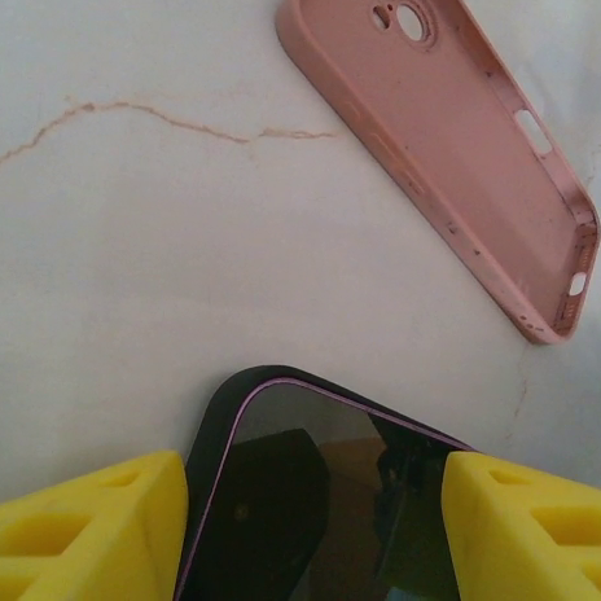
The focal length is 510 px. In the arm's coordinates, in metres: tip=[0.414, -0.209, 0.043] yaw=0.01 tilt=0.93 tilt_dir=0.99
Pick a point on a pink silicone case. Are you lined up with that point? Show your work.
Pink silicone case: pixel (433, 105)
Where the gripper would land, going straight down: (280, 475)
Error right in the picture ≈ 0.064 m
Error up in the picture ≈ 0.116 m
Picture right, in the arm's axes = (cos(yaw), sin(yaw)) = (cos(0.01), sin(0.01)) = (1.000, 0.010)
Picture up, in the arm's axes = (-sin(yaw), cos(yaw)) = (-0.010, 1.000)
Move = error right * picture right + error up * picture up = 0.064 * (1.000, 0.010) + 0.116 * (-0.010, 1.000) = (0.063, 0.117) m
Goal = tip + move = (0.414, -0.209) + (0.063, 0.117) = (0.477, -0.092) m
Length of the move = sqrt(0.063^2 + 0.117^2) = 0.133 m
Lined up (within 0.02 m)? 0.133 >= 0.02, so no
